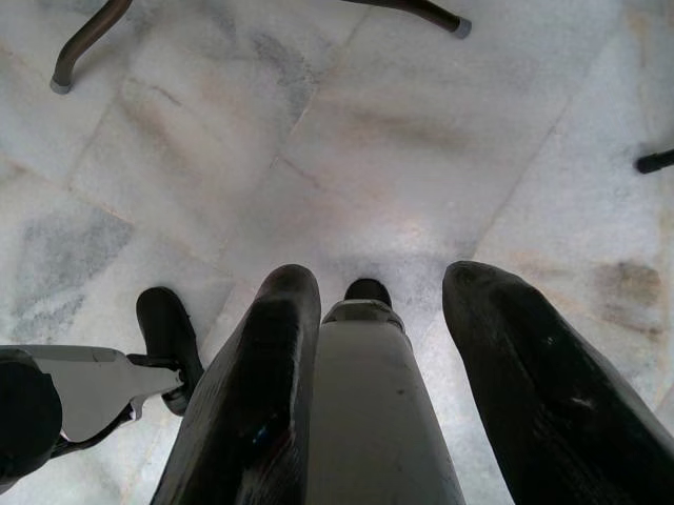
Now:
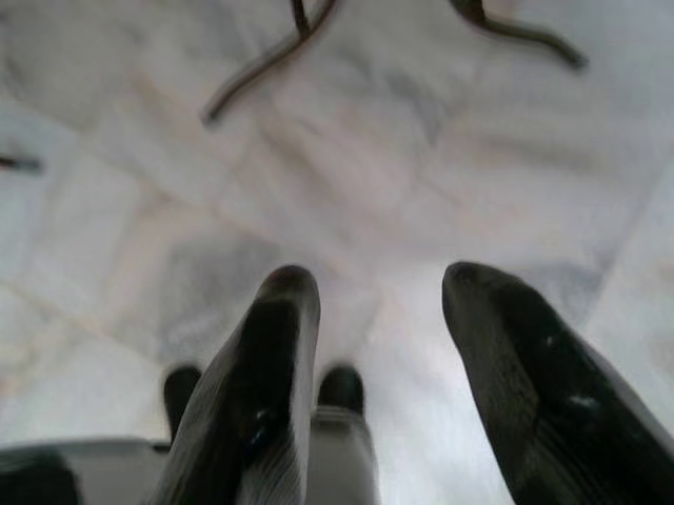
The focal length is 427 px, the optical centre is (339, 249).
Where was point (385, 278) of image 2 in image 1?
[239, 260]
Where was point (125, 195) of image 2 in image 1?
out of view
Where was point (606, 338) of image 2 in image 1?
hidden
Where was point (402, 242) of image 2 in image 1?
[258, 223]
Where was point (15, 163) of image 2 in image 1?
out of view
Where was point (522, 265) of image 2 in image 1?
[378, 249]
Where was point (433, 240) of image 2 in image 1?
[289, 221]
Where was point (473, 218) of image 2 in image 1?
[331, 198]
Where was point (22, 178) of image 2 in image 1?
out of view
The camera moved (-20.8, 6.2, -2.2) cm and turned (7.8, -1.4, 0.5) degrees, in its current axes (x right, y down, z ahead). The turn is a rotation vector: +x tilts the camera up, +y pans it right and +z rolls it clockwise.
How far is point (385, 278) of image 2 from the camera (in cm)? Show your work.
Match in image 1: (239, 260)
Lens distortion: small
With the camera's turn undone = (239, 260) rotated by (-7.8, 1.4, -0.5) degrees = (249, 319)
Parallax in x = 249 - 385 = -136 px
Pixels from centre = 249 - 339 = -90 px
Depth = (focal length * move right - pixels from centre * move ahead) / parallax = (427 * (-20.8) - (-90) * (-2.2)) / (-136) = (-8881.6 - 198) / (-136) = -9079.6 / (-136) = 66.8 cm
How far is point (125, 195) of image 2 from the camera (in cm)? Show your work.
Match in image 1: out of view, so can't triangulate
Depth: about 77.2 cm
